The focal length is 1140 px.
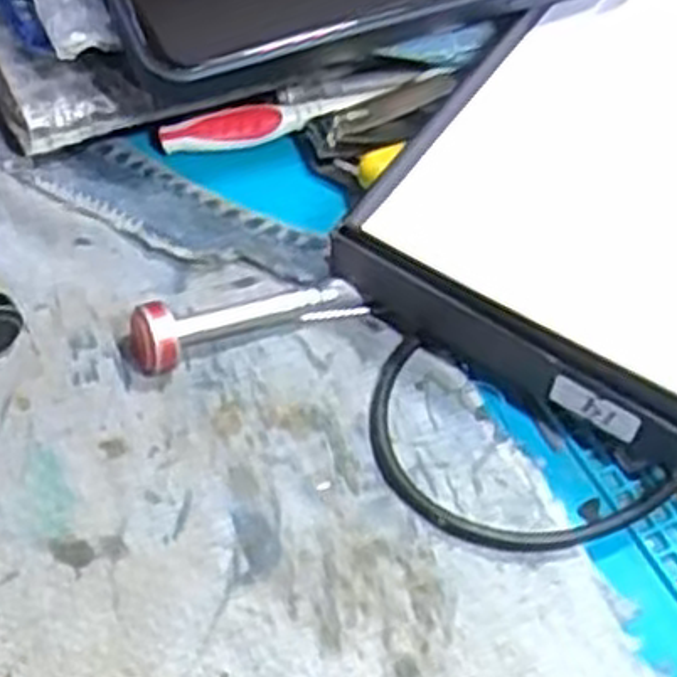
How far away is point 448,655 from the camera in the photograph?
26.1cm

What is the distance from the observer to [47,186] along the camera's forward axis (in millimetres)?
318

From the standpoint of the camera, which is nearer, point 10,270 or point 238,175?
point 10,270

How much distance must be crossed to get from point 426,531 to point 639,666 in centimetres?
5.5

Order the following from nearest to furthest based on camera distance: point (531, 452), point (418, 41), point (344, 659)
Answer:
point (344, 659), point (531, 452), point (418, 41)

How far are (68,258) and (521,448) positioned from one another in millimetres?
129

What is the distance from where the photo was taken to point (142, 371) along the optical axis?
0.29m

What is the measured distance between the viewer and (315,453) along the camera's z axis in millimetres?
286

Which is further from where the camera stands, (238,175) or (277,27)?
(238,175)

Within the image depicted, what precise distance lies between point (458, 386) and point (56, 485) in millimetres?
106

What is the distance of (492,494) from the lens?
0.28 metres

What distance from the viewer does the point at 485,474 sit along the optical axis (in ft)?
0.94

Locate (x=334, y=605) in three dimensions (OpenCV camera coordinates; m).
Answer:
(-0.001, 0.060, 0.264)

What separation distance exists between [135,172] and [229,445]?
0.09 metres

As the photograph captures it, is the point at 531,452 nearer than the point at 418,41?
Yes

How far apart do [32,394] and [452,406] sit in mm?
107

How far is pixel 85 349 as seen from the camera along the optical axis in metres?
0.29

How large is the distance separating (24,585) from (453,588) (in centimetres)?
9.8

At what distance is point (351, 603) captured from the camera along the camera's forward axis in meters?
0.27

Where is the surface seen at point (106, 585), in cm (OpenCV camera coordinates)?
(-5.2, 5.5, 25.6)

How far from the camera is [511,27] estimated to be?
1.096ft

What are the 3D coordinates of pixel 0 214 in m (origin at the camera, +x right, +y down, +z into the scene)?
(-0.093, -0.034, 0.310)

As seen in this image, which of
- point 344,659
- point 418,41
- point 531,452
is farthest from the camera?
point 418,41
